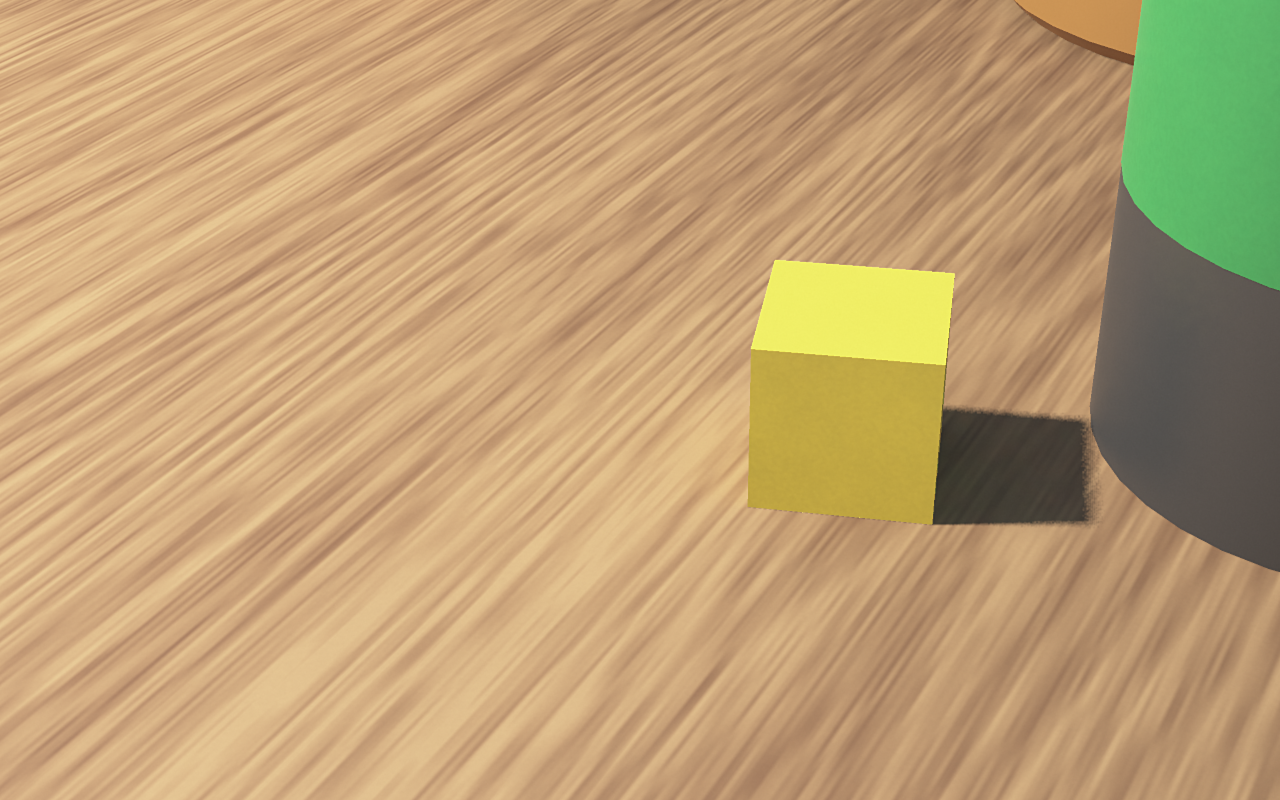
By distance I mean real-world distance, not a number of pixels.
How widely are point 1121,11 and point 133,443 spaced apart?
22.2cm

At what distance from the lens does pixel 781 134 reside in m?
0.37

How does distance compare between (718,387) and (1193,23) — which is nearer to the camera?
(1193,23)

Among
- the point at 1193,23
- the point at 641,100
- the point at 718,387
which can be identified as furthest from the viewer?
the point at 641,100

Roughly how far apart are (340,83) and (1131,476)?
199mm

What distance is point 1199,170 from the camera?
239 millimetres

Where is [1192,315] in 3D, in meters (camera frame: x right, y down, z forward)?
(0.071, -0.011, 0.248)

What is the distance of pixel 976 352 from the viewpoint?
302mm

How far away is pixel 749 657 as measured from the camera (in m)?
0.24

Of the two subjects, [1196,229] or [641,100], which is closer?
[1196,229]

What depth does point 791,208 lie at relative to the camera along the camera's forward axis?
0.35 metres

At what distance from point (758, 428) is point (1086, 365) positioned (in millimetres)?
66

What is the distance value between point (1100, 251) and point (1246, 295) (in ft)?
0.30

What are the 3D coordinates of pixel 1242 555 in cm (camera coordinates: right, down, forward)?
(8.0, 2.1, 25.6)

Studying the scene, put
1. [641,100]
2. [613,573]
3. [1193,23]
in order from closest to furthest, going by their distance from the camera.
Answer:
[1193,23]
[613,573]
[641,100]

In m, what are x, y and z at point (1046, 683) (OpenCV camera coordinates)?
(0.050, 0.035, 0.235)

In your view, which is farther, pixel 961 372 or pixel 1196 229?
pixel 961 372

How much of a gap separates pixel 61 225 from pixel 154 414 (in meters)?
0.07

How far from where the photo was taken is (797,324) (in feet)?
0.85

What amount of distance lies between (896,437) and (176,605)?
3.82 inches

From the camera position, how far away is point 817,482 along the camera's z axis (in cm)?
26.3

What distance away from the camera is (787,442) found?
261 millimetres

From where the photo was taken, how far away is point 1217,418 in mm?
250
